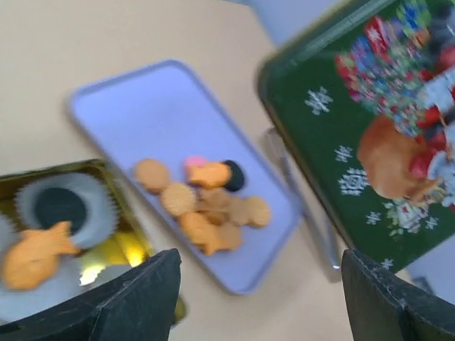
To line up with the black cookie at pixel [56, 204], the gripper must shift left.
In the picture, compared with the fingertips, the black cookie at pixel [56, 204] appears higher.
